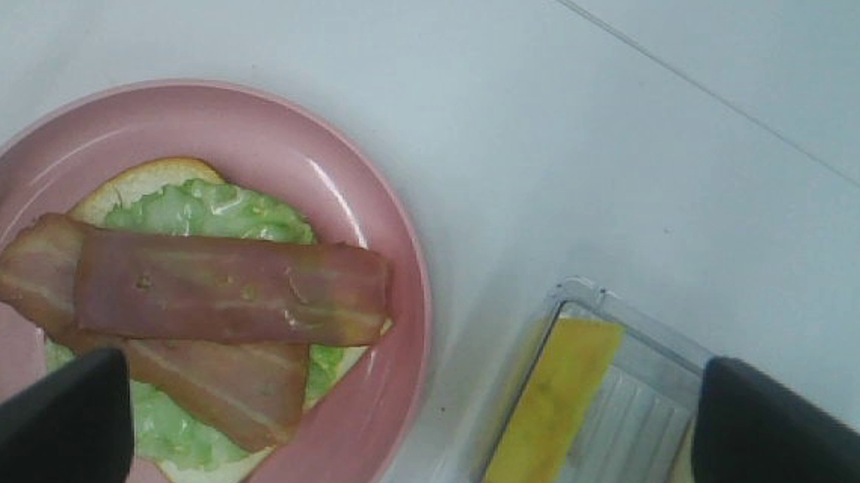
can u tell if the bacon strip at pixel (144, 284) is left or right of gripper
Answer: Left.
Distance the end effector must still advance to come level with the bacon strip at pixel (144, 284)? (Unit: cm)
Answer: 17.5 centimeters.
